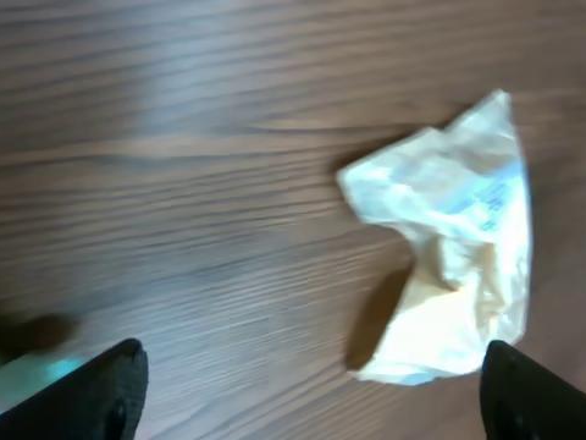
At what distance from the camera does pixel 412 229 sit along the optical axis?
24.7 centimetres

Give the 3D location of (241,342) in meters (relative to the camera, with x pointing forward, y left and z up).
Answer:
(0.243, 0.031, -0.075)

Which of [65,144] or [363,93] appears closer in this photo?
[65,144]

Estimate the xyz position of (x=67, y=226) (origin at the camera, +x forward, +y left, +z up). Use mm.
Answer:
(188, 104, -3)

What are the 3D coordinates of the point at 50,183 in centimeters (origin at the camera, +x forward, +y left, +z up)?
(18.0, 10.8, 1.6)

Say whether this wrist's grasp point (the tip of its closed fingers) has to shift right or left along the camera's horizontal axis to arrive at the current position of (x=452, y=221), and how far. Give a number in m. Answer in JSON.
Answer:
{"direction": "right", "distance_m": 0.088}

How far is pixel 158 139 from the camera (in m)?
0.191

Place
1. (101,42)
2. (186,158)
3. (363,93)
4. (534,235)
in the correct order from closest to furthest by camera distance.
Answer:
(101,42)
(186,158)
(363,93)
(534,235)

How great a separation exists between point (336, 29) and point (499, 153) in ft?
0.413

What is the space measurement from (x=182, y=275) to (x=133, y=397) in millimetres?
128

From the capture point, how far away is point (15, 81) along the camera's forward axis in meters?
0.164

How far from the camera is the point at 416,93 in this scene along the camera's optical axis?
9.27 inches

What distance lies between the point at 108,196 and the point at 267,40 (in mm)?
107

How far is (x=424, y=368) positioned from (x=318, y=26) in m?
0.220

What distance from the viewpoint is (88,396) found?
0.073m

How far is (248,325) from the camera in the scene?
24.1 cm

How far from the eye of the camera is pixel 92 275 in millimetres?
198

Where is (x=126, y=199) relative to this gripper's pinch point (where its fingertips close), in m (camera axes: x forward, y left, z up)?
(0.099, 0.083, 0.044)

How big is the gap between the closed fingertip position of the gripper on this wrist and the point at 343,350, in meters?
0.193

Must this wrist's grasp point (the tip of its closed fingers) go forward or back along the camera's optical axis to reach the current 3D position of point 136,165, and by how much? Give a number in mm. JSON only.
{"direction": "forward", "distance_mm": 96}

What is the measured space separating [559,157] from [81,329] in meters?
0.349

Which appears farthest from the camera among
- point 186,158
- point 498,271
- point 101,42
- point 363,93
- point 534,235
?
point 534,235

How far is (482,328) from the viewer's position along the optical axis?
10.31 inches

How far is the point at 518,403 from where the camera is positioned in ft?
0.252

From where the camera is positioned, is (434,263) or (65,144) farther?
(434,263)

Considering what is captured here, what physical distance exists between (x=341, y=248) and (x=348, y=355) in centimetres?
8.4
